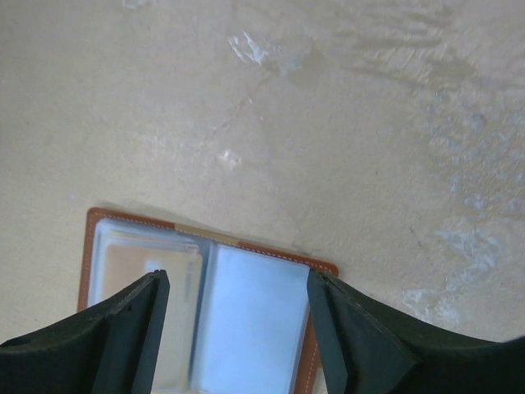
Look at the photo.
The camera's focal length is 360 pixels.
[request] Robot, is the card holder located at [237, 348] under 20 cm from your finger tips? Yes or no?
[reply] Yes.
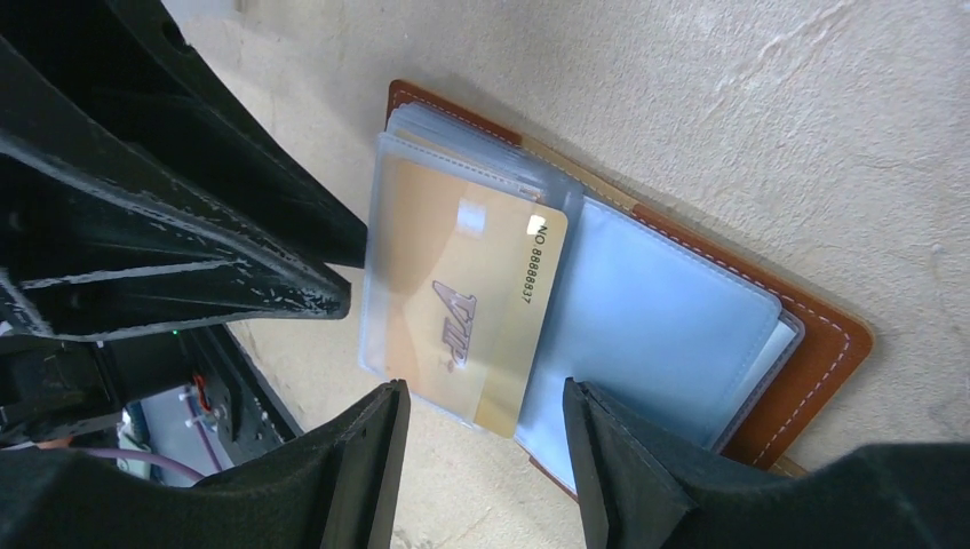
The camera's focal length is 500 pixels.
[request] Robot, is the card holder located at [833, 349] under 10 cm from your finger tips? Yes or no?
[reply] Yes.
